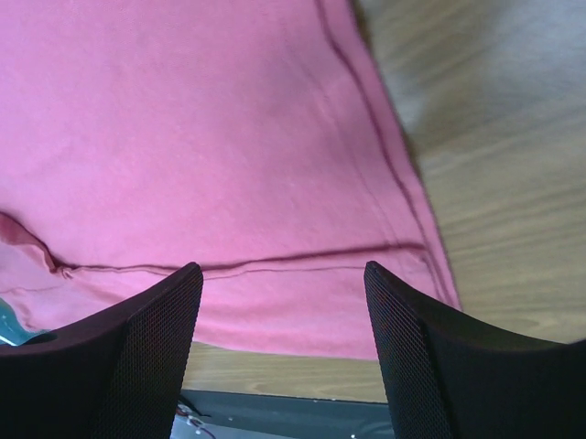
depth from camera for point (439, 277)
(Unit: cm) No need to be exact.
21

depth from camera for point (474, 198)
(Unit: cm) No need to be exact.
17

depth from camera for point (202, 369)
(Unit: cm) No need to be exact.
48

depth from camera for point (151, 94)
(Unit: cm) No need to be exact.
19

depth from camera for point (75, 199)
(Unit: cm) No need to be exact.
29

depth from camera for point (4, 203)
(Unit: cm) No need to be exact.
34

